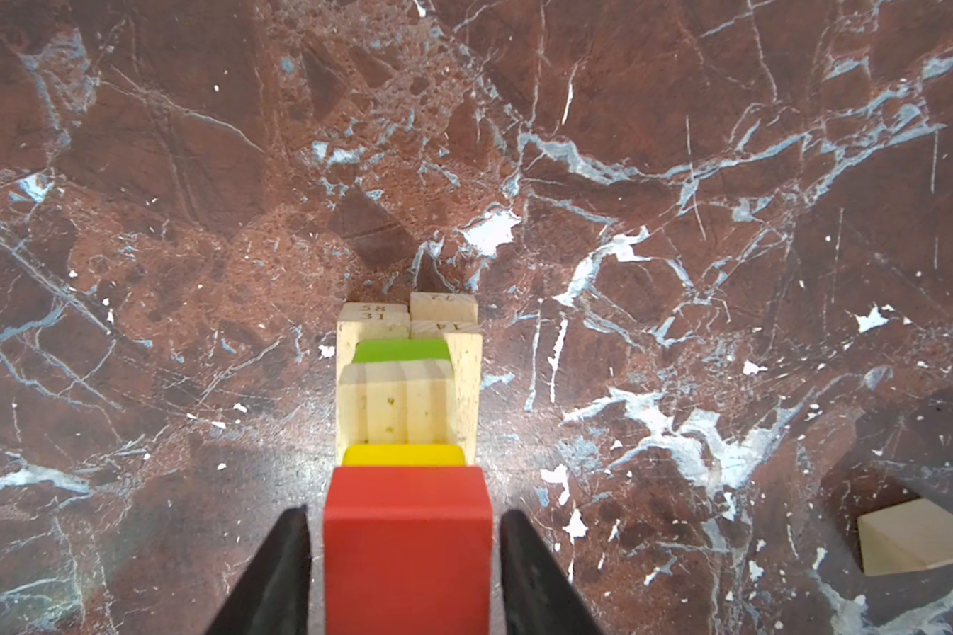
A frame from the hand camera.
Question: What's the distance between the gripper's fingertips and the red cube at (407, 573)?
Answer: 0.4 inches

